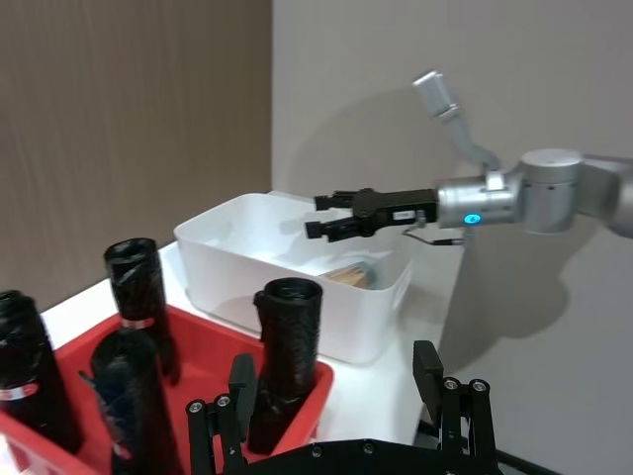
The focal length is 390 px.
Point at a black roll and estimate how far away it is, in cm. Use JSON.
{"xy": [133, 261], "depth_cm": 33.9}
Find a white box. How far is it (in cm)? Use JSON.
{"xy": [249, 241], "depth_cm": 66.0}
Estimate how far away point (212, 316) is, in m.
0.53
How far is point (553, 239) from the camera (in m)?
0.79
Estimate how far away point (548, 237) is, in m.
0.80
